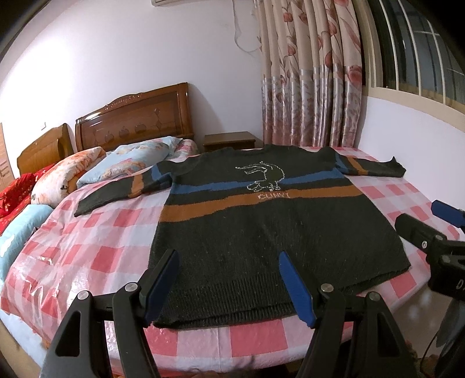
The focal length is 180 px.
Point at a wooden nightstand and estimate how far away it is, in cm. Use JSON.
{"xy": [239, 141], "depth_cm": 153.7}
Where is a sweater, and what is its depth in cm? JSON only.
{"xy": [234, 209], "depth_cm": 30.9}
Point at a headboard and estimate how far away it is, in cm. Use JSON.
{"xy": [157, 113], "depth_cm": 153.8}
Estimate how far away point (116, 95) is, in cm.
141.6
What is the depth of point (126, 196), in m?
0.385
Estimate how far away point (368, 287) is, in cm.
14.6
